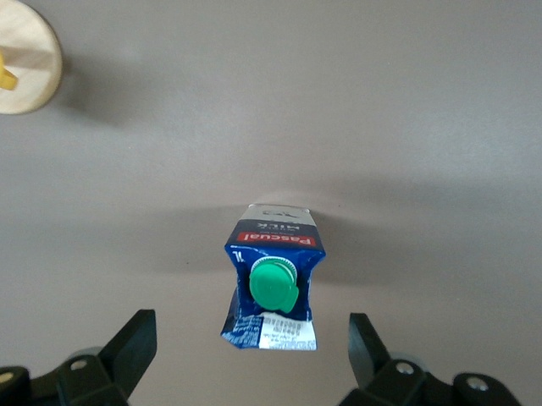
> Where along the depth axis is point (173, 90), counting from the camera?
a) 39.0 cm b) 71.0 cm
a
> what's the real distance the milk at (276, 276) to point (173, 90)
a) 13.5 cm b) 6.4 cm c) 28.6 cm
c
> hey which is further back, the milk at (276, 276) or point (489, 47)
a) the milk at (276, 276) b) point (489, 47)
b
